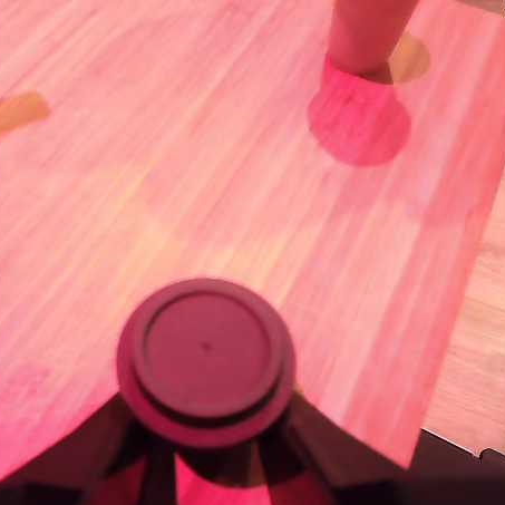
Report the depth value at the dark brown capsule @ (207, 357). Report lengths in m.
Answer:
about 0.098m
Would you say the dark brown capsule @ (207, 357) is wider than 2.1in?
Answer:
no
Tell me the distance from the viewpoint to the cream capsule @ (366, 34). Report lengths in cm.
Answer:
about 18.2cm
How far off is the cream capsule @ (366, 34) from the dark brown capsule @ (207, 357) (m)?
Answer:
about 0.146m
